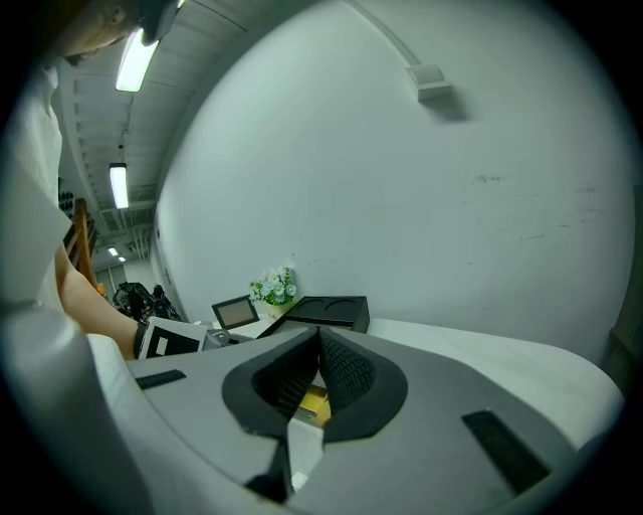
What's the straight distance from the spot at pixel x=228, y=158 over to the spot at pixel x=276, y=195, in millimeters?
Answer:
About 385 mm.
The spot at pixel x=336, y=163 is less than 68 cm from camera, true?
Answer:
yes
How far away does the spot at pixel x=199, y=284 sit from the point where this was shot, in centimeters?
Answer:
About 108.3 cm.
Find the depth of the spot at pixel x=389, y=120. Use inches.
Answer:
The camera is 11.1 in from the spot at pixel x=389, y=120.
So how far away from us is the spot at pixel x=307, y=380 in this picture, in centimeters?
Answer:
Depth: 8.3 cm.
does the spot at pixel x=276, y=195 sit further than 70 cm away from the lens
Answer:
no
